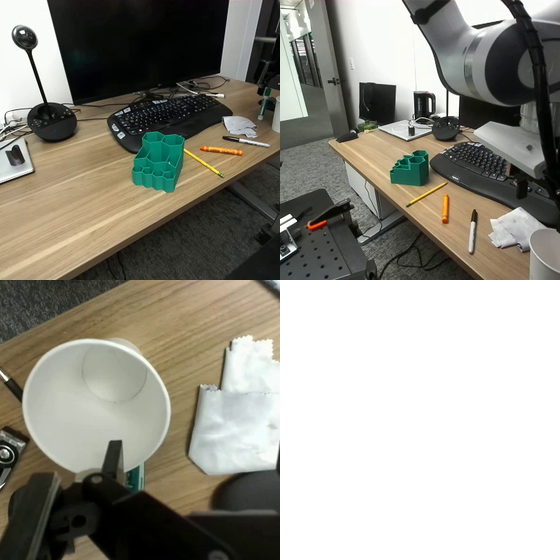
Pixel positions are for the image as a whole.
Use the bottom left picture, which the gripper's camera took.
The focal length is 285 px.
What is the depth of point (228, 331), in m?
0.251
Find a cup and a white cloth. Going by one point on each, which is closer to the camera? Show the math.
Cup: pixel (92, 408), depth ≈ 24.8 cm
White cloth: pixel (247, 427), depth ≈ 27.6 cm
Comparison: 24.8 < 27.6
Closer: cup
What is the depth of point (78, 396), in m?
0.241
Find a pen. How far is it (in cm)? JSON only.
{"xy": [9, 384], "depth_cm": 27.0}
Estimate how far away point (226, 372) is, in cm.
26.2
